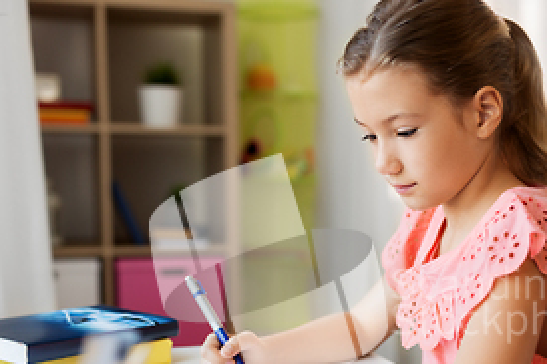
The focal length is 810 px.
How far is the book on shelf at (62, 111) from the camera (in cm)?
211.1
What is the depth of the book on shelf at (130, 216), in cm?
226.4
